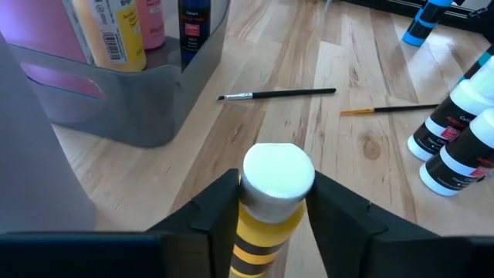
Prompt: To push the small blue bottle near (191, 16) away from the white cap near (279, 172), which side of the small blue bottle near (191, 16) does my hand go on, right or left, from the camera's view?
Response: Right.

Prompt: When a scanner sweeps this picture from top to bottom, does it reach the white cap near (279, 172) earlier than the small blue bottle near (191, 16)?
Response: No.

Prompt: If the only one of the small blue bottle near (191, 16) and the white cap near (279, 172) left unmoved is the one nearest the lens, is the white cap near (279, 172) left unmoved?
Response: Yes.

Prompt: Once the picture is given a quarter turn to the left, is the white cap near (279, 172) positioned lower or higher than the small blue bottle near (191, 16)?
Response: Higher.

